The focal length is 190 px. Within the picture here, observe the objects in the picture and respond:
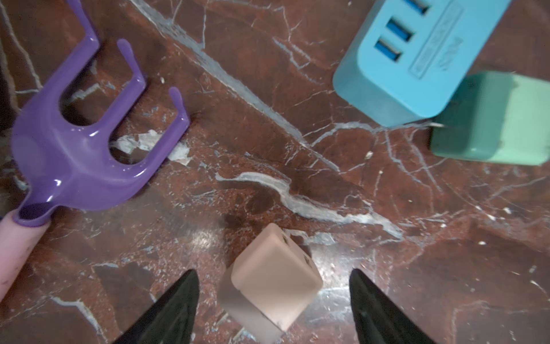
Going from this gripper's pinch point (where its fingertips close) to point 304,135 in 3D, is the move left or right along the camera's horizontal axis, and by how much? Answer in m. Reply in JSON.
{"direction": "right", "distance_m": 0.019}

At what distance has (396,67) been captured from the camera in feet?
0.29

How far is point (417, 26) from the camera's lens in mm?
86

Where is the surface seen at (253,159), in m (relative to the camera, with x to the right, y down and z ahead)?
(-0.013, -0.007, 0.120)

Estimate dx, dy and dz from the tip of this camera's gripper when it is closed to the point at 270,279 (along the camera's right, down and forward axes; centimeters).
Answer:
(-0.1, 0.2, 0.7)

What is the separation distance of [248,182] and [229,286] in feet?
0.18

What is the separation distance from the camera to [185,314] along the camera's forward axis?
0.273ft

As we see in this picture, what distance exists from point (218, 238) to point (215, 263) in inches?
0.61

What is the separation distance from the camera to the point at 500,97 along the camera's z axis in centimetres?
9.4

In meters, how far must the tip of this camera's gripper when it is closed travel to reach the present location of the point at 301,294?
0.02

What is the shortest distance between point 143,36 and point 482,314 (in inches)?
11.00

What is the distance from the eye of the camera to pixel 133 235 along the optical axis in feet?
0.40

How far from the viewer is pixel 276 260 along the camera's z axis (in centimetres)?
10.1

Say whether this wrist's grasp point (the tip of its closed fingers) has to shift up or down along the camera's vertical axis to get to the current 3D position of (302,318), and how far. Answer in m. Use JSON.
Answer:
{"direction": "down", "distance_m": 0.043}

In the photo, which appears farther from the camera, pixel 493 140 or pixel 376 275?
pixel 376 275

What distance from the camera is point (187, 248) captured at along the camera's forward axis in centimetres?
12.4

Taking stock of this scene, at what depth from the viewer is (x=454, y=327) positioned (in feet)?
0.45

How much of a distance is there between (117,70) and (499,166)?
0.802 feet

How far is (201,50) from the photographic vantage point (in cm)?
11.3

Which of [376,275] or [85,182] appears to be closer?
[85,182]

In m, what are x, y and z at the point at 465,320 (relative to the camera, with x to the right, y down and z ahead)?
(0.136, 0.099, 0.136)

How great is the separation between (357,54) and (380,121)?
1.79 inches

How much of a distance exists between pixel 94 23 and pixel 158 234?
12.0 centimetres

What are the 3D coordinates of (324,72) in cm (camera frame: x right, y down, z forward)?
(3.0, -5.5, 11.6)
